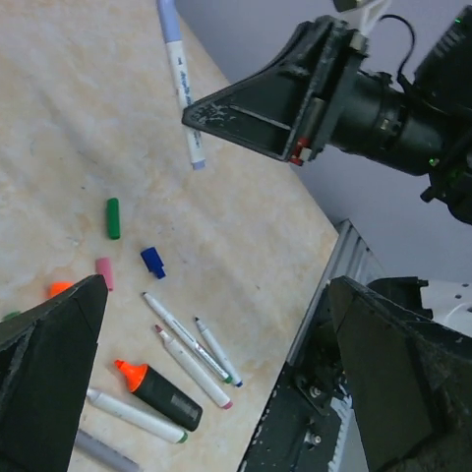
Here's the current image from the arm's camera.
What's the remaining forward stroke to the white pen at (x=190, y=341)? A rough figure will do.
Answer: Around 9 cm to go.
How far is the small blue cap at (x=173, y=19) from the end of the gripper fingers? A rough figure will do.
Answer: Estimated at 20 cm.
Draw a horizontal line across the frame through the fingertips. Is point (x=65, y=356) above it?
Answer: No.
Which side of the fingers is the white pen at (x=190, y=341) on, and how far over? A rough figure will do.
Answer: My estimate is 3 cm to the left.
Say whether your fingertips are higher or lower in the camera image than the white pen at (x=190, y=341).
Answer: In the camera image, the fingertips appear higher than the white pen at (x=190, y=341).
